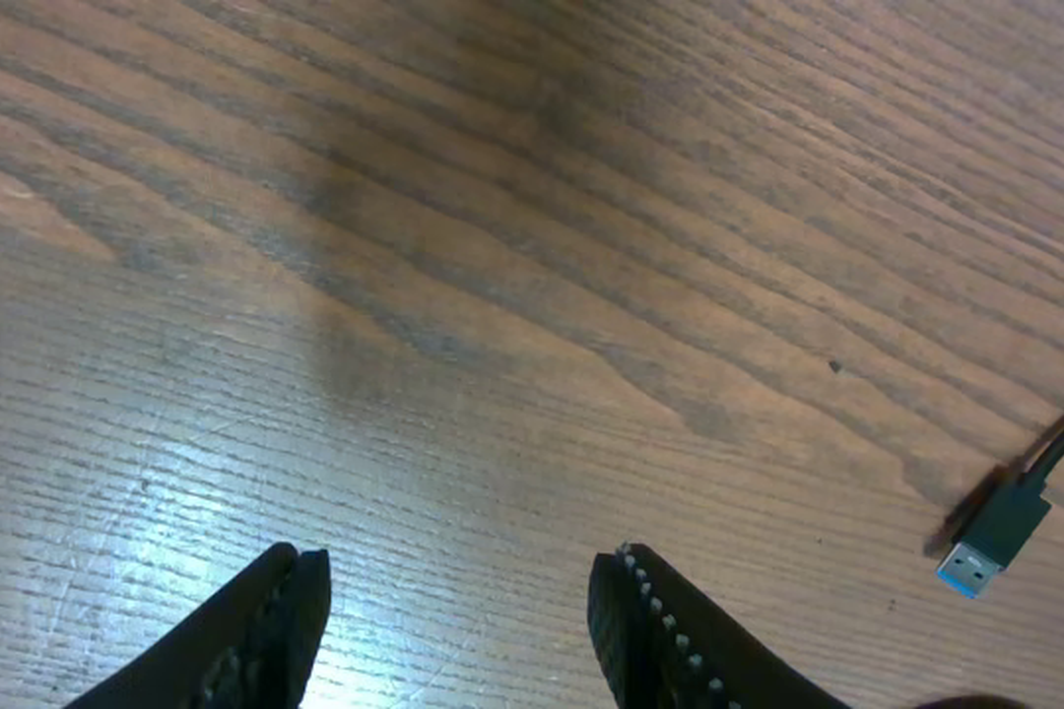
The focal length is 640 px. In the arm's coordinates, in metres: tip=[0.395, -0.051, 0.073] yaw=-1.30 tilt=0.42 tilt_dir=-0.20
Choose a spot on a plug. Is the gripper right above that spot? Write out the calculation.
Plug: at (994, 534)
Where the gripper would land: (399, 452)
Gap right in the image ≈ 0.190 m
Gap up in the image ≈ -0.031 m
Image right, in the arm's axes = (cos(yaw), sin(yaw)) = (cos(-1.30), sin(-1.30)) = (0.267, -0.964)
Image up, in the arm's axes = (-sin(yaw), cos(yaw)) = (0.964, 0.267)
Move = gap right * image right + gap up * image up = 0.190 * (0.267, -0.964) + (-0.031) * (0.964, 0.267) = (0.021, -0.191) m
Goal = tip + move = (0.395, -0.051) + (0.021, -0.191) = (0.416, -0.242) m
Distance to move = sqrt(0.021^2 + (-0.191)^2) = 0.192 m
Lined up (within 0.02 m)? 0.192 >= 0.02, so no
